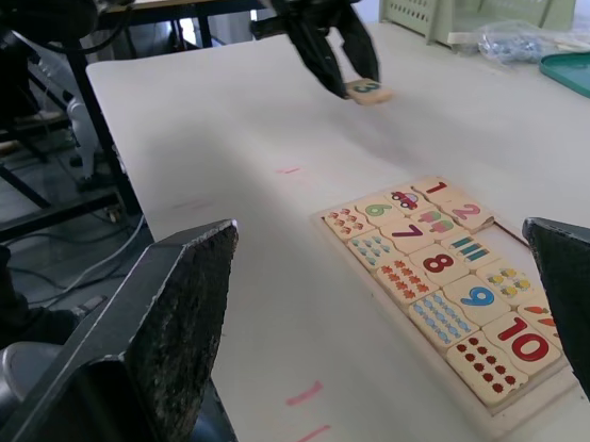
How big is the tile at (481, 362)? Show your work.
Real size: about 3.5 cm
Opposite edges: (462, 341), (509, 393)
Apparent size = sqrt((509 - 462)^2 + (393 - 341)^2) = 70 px
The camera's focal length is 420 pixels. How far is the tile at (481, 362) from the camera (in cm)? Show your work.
Depth = focal length * real size / apparent size = 420 * 3.5 / 70 = 21.0 cm
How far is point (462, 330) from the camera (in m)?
0.239
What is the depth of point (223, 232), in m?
0.096
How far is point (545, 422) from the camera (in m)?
0.197
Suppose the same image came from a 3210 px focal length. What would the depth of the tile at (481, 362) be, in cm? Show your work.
Depth = focal length * real size / apparent size = 3210 * 3.5 / 70 = 160.5 cm
